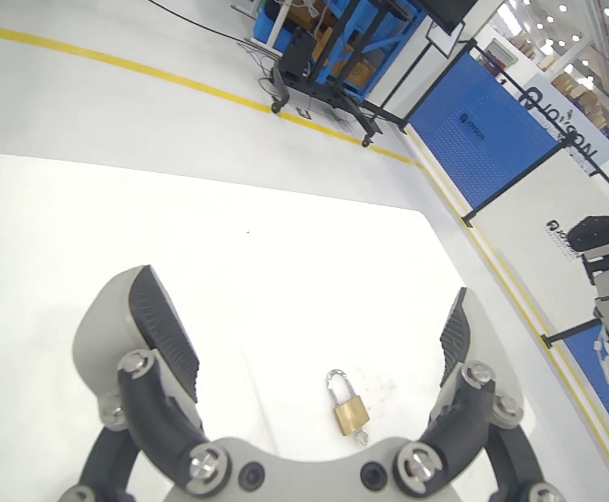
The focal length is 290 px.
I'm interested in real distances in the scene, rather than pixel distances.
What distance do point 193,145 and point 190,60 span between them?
883 mm

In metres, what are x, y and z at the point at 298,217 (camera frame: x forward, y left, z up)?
(0.517, 0.010, 0.057)

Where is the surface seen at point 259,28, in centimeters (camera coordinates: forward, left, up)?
(278.2, 41.7, 204.6)

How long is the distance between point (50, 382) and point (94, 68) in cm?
188.2

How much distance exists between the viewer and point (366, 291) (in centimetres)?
50.3

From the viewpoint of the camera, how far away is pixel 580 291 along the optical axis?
2326 mm

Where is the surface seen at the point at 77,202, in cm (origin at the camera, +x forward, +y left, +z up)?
(32.7, 25.1, 5.3)

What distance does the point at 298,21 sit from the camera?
106.73 inches

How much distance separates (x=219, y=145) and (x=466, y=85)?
2.81 metres

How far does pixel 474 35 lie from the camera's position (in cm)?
291.3

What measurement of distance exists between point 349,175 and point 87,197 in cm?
211.0

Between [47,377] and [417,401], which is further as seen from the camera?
[417,401]

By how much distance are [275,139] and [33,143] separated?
1282 mm

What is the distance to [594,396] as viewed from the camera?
2.30 m

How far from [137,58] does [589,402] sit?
4421mm

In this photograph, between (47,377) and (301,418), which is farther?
(301,418)

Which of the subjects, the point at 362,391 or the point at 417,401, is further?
the point at 417,401

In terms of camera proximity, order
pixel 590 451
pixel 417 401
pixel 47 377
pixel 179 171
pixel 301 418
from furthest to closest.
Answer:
1. pixel 590 451
2. pixel 179 171
3. pixel 417 401
4. pixel 301 418
5. pixel 47 377

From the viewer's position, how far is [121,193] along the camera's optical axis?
0.36 metres

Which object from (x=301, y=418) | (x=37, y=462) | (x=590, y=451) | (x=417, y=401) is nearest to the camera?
(x=37, y=462)

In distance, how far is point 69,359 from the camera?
0.805ft

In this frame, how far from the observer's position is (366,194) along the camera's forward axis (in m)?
2.28

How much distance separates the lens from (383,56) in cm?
292.6
